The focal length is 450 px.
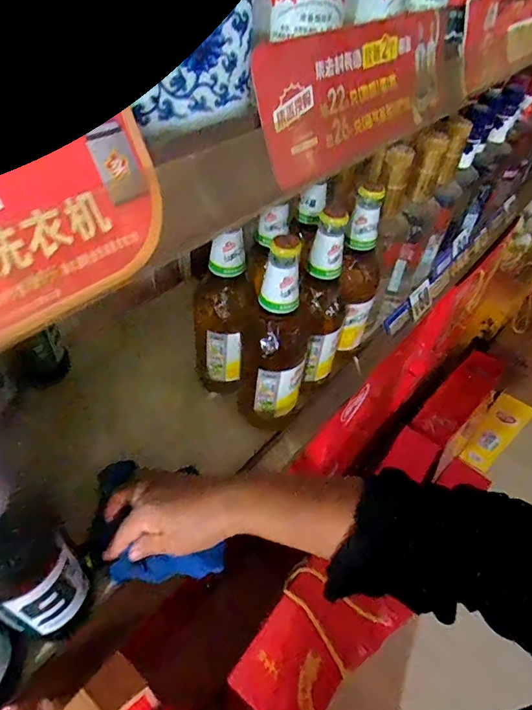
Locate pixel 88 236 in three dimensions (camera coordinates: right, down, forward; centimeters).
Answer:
(-6.6, -4.4, 16.8)

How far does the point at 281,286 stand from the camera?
41.2 cm

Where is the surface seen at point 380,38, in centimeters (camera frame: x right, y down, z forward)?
(7.0, -19.3, 27.7)

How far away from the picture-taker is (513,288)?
1.241 meters

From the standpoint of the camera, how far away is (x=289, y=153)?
0.237 metres

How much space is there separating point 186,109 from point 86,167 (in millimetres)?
66

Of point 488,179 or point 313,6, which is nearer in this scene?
point 313,6

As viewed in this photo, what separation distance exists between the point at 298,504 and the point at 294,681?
395 millimetres

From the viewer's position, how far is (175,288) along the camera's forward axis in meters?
0.561

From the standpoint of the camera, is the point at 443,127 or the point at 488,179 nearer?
the point at 443,127

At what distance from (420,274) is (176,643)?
0.644 meters

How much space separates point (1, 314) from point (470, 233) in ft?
2.838

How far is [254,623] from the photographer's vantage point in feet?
2.140

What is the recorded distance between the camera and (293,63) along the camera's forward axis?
231mm

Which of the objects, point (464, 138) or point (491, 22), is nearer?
point (491, 22)

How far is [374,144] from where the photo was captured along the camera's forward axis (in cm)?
29.2

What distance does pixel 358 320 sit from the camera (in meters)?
0.573

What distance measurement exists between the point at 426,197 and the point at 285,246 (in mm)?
315

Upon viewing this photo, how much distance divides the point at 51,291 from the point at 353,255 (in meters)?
0.405

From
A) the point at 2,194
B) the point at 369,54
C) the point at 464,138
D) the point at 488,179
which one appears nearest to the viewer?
the point at 2,194

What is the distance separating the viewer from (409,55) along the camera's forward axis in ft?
0.995

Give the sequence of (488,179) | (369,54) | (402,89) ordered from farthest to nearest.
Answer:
(488,179) → (402,89) → (369,54)

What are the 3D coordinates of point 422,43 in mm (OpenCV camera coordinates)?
(108, -214, 311)
